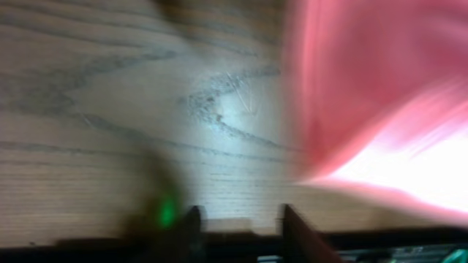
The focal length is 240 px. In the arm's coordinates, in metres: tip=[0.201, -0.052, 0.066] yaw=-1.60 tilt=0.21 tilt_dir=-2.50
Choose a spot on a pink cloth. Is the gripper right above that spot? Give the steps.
Pink cloth: at (377, 50)
Going straight down, the gripper lands at: (218, 112)
Gap right in the image ≈ 0.100 m
Gap up in the image ≈ 0.040 m
Image right, in the arm's axes = (cos(yaw), sin(yaw)) = (cos(-1.60), sin(-1.60)) = (-0.029, -1.000)
Image up, in the arm's axes = (-sin(yaw), cos(yaw)) = (1.000, -0.029)
Move = gap right * image right + gap up * image up = 0.100 * (-0.029, -1.000) + 0.040 * (1.000, -0.029) = (0.037, -0.101) m
Target = tip + move = (0.201, -0.052) + (0.037, -0.101) = (0.238, -0.153) m
Distance to move = sqrt(0.037^2 + (-0.101)^2) = 0.108 m
Lined up (within 0.02 m)? 0.108 >= 0.02, so no
